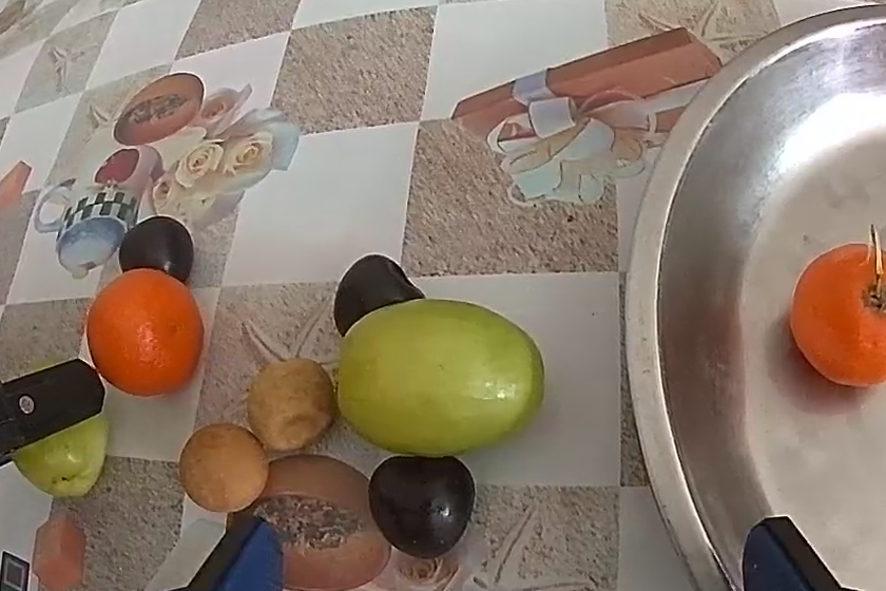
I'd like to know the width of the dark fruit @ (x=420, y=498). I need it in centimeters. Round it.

3 cm, roughly.

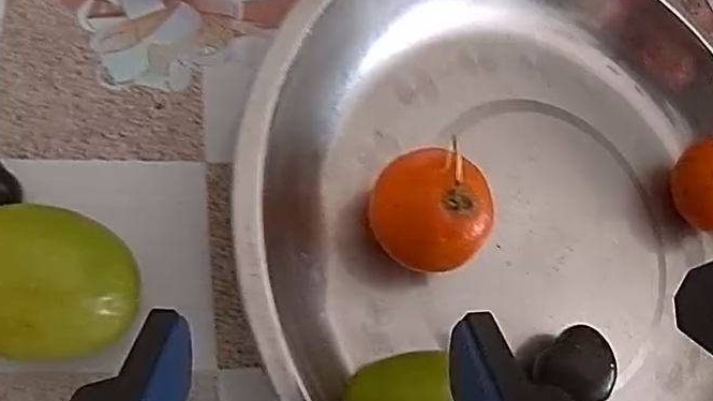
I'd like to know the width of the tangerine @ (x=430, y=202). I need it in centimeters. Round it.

4 cm, roughly.

